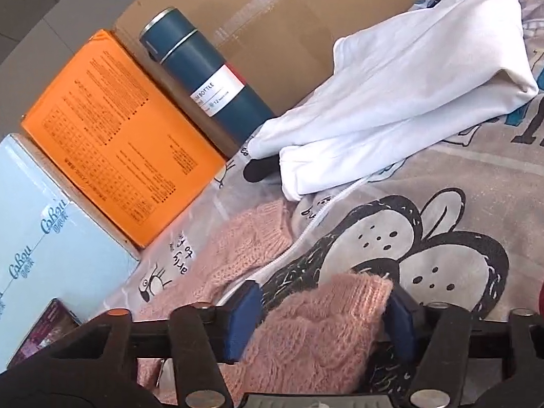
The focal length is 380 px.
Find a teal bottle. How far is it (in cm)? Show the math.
Location: (205, 81)
Endpoints: (188, 92), (223, 58)
Size in the image = √((223 - 188)² + (92 - 58)²) = 49 px
Actual size ≈ 6.0 cm
Depth = focal length × actual size / size in the image = 380 × 6.0 / 49 = 46.5 cm
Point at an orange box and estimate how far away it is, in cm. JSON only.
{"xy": [123, 137], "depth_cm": 50.2}
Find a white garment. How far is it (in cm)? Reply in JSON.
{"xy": [410, 81], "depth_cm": 23.7}
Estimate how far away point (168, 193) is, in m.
0.545
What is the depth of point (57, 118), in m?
0.464
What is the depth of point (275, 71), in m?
0.535
